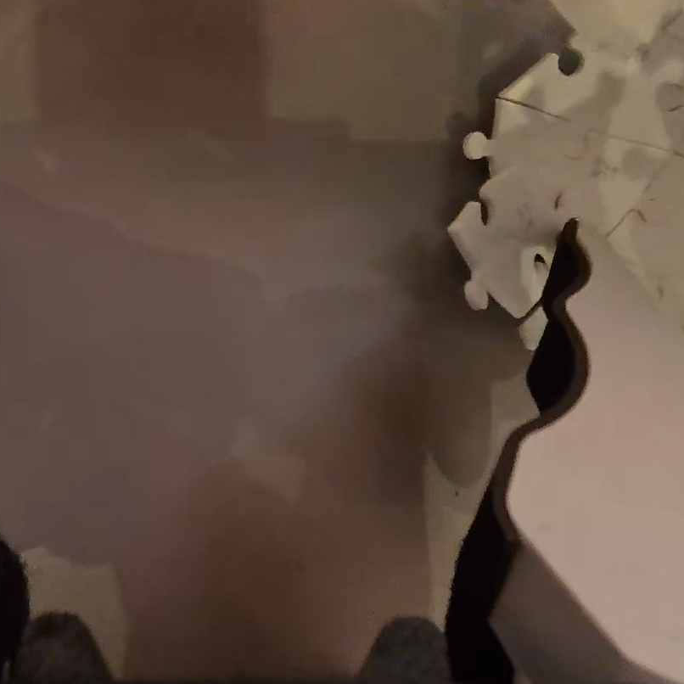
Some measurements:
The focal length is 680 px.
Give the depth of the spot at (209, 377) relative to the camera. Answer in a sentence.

The camera is 140 millimetres from the spot at (209, 377).

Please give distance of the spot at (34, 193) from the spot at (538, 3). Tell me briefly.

Just about 119 millimetres.

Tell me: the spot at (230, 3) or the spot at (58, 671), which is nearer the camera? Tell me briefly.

Going with the spot at (58, 671).

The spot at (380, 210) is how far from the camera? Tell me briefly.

148 millimetres, roughly.

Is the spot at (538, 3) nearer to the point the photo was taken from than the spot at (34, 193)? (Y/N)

N

